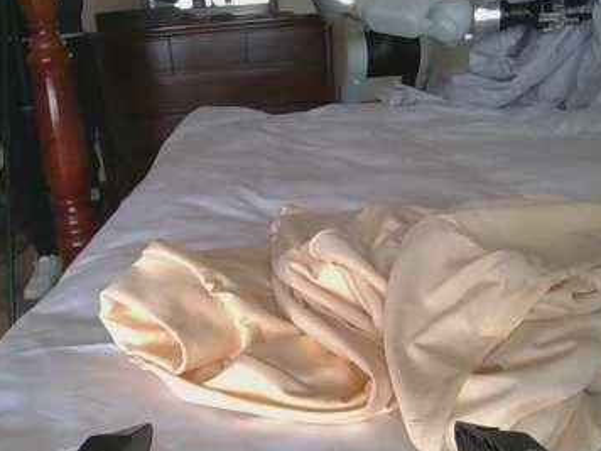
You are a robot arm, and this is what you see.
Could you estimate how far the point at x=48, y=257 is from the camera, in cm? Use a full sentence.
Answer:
The range from the camera to the point at x=48, y=257 is 244 centimeters.
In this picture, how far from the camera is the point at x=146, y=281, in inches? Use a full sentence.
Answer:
Relative to the camera, the point at x=146, y=281 sits at a depth of 17 inches.
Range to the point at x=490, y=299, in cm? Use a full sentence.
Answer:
From the lens, the point at x=490, y=299 is about 41 centimeters away.
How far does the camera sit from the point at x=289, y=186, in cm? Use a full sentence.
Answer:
In camera coordinates, the point at x=289, y=186 has a depth of 89 centimeters.
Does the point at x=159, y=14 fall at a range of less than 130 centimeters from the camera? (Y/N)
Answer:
N
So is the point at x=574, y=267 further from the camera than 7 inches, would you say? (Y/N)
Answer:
Y
